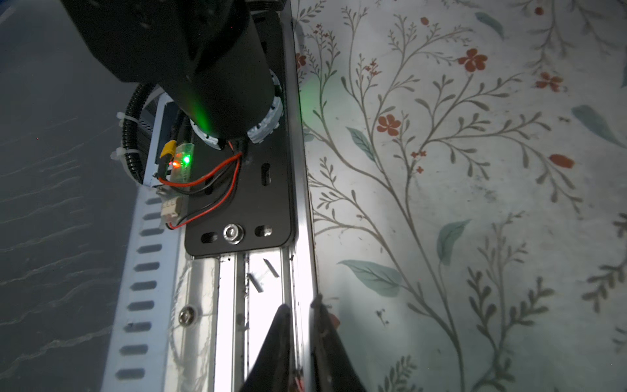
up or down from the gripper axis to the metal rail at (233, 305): down
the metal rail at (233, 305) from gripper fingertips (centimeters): 5.5
